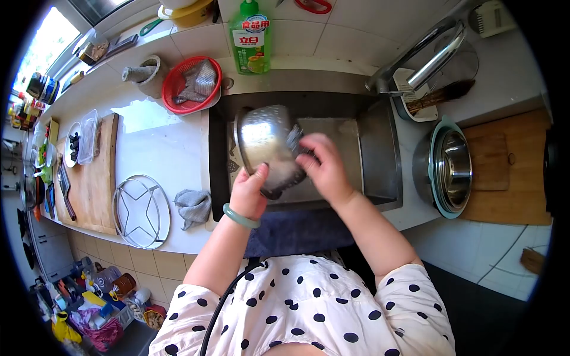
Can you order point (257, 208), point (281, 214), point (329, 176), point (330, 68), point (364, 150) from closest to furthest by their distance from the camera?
1. point (329, 176)
2. point (257, 208)
3. point (281, 214)
4. point (330, 68)
5. point (364, 150)

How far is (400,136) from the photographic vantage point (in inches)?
19.33

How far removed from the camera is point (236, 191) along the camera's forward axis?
0.30 metres

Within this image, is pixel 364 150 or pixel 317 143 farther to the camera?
pixel 364 150

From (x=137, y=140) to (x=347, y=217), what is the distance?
23.23 inches

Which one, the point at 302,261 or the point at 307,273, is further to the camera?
the point at 302,261

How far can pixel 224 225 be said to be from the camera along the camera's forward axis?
294 mm

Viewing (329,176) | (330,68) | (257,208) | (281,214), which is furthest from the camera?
(330,68)

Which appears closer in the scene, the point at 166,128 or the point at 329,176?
the point at 329,176

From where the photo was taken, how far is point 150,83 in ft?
1.12

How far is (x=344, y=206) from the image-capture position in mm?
285

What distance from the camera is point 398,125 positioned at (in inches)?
19.31

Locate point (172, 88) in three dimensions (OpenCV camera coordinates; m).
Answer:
(-0.306, -0.235, 0.418)

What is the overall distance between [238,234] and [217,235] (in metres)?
0.04

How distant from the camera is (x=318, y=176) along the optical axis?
28.4cm

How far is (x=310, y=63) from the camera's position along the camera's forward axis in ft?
1.61

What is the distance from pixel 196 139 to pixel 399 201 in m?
0.62

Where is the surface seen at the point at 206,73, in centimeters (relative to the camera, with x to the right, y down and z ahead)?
(-18.6, -24.6, 38.9)

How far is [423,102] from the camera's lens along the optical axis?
0.41m

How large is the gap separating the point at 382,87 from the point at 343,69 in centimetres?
15.1

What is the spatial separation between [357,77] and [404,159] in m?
0.31

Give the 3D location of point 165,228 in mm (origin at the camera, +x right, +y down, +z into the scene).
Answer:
(-311, 155, 410)

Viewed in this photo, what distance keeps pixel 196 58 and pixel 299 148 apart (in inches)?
15.32
